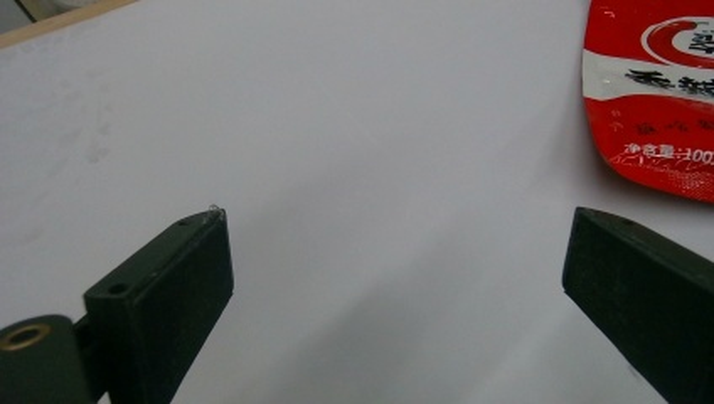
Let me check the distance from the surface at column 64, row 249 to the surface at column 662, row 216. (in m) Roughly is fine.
About 0.28 meters
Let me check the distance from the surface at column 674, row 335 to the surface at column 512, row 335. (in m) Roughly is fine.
About 0.07 meters
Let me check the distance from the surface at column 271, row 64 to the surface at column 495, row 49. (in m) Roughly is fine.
About 0.15 meters
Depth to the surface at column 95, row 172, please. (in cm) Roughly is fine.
About 20 centimeters
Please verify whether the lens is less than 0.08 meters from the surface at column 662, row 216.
No
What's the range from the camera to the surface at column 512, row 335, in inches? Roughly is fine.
About 5 inches
